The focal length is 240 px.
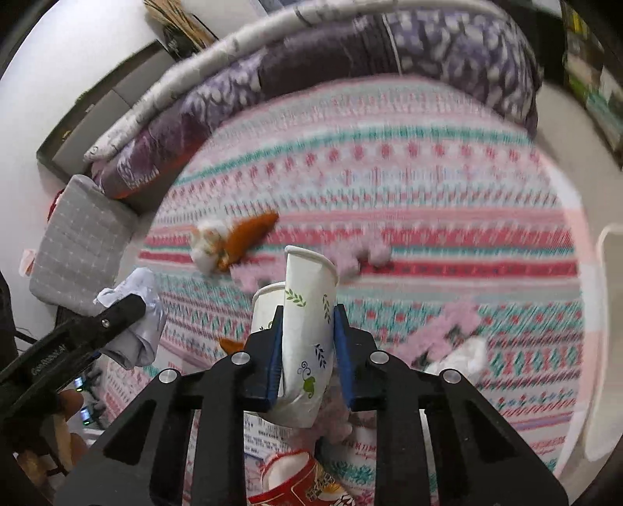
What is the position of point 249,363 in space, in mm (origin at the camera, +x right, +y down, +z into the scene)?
(-21, 36, 72)

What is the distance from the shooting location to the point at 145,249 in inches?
13.93

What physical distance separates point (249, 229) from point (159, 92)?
2.477ft

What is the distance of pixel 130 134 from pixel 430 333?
1.149 meters

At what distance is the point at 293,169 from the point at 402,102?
0.173 m

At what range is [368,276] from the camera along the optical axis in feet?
0.593

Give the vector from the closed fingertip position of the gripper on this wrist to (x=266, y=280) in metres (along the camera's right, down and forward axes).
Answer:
(-0.039, -0.015, 0.072)

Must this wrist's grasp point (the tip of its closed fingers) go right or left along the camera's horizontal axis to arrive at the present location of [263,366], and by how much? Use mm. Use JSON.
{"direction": "left", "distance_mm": 17}

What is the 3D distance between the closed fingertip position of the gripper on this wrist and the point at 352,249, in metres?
0.074

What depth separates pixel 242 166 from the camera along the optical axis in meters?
0.314

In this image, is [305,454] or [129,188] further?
[129,188]

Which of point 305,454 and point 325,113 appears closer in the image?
point 305,454

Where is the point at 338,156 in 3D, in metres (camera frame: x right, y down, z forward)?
(0.029, -0.107, 0.245)

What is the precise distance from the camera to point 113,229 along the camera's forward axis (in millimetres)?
975

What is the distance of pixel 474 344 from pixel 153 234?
46.5cm

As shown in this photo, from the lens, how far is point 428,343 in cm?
14.2

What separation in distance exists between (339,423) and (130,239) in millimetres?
1405

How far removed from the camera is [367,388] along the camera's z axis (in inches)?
2.49

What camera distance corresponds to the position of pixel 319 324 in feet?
0.319

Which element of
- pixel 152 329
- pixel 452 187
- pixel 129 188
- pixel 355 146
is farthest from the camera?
pixel 129 188

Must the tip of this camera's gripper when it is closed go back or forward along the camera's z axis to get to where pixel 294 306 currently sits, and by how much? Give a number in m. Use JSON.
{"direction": "back", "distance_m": 0.034}

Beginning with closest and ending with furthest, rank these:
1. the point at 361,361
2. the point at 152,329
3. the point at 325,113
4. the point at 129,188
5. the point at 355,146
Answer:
the point at 361,361 < the point at 152,329 < the point at 355,146 < the point at 325,113 < the point at 129,188

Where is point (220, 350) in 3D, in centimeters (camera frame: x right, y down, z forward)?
(-8.7, 9.2, 20.5)

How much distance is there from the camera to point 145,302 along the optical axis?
14.0cm

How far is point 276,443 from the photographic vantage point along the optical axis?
13.2cm

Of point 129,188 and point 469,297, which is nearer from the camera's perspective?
point 469,297

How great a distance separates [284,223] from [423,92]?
268mm
